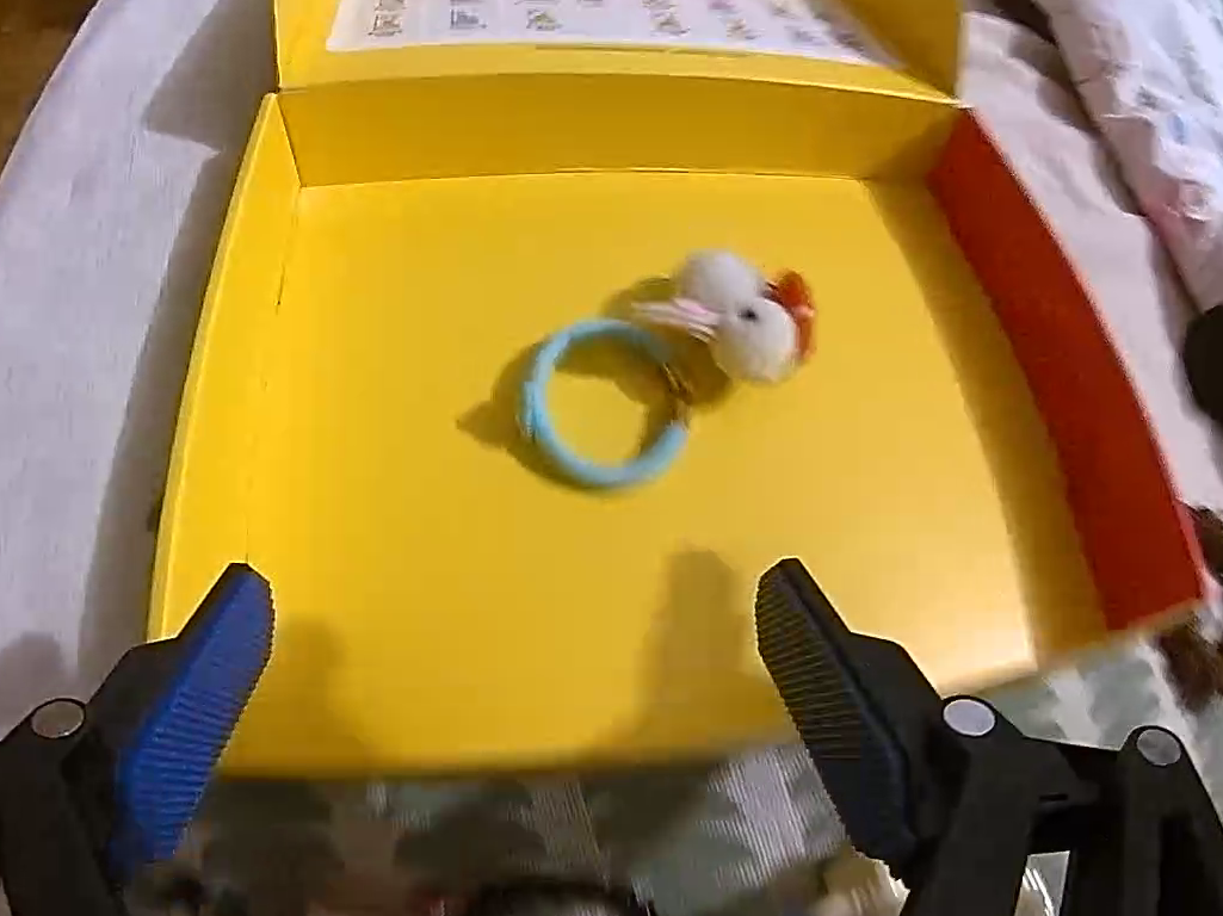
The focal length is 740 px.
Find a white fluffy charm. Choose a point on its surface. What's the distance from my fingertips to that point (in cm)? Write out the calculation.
Where the fingertips would meet: at (501, 570), depth: about 13.1 cm
White fluffy charm: at (759, 328), depth: about 22.7 cm
Ahead = object depth - fingertip depth = 22.7 - 13.1 = 9.6 cm
Right of the fingertips: about 8.3 cm
Down from the fingertips: about -5.1 cm
Straight-line distance = sqrt(ahead^2 + right^2 + down^2) = sqrt(9.6^2 + 8.3^2 + (-5.1)^2) = 13.7 cm
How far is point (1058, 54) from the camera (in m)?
0.390
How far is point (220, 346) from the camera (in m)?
0.222
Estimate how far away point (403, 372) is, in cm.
26.5
